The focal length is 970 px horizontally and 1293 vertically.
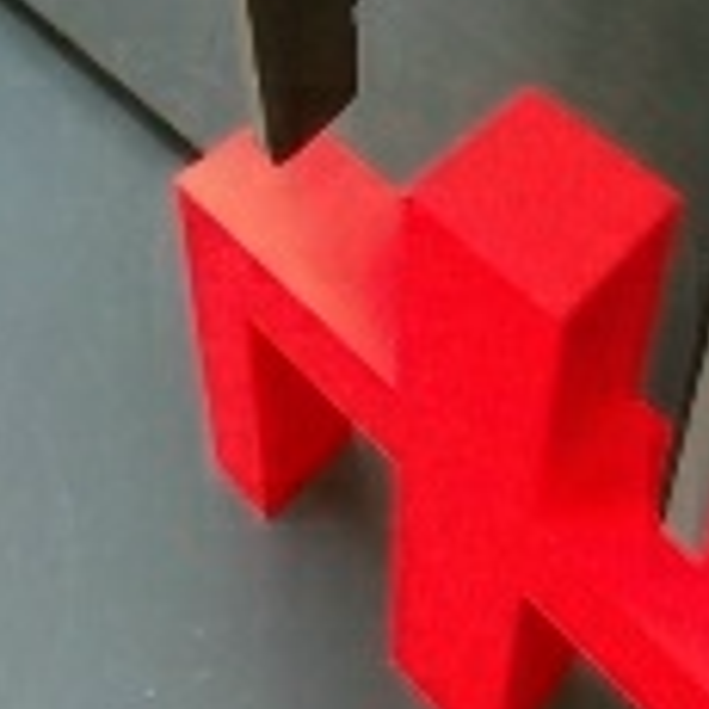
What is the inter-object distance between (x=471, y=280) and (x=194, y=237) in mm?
82

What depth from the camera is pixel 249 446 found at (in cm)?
22.7

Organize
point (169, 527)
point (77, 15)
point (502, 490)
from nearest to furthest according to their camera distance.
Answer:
1. point (502, 490)
2. point (169, 527)
3. point (77, 15)

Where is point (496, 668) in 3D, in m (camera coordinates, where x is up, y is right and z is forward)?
(-0.046, 0.027, 0.182)

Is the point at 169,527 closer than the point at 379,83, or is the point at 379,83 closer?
the point at 169,527

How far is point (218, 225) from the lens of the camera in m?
0.20

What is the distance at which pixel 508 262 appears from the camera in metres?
0.14

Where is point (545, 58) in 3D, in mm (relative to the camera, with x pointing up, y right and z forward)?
(55, 48, 243)

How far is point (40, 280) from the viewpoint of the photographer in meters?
0.28

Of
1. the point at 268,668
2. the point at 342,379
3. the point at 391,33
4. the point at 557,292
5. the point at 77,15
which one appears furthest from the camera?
the point at 77,15

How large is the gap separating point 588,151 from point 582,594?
0.173 ft

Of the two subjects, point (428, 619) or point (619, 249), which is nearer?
point (619, 249)

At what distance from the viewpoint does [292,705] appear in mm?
210

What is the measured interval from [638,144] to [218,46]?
5.21 inches

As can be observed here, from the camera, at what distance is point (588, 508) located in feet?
0.51

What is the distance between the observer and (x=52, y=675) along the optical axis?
8.50 inches

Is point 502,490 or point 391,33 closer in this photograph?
point 502,490

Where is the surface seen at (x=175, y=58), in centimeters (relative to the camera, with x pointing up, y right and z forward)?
(6.8, -5.4, 30.9)

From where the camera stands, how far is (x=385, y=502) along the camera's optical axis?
24.0 cm

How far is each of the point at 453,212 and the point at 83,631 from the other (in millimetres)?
127

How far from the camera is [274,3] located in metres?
0.16

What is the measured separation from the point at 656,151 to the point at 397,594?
0.330 ft
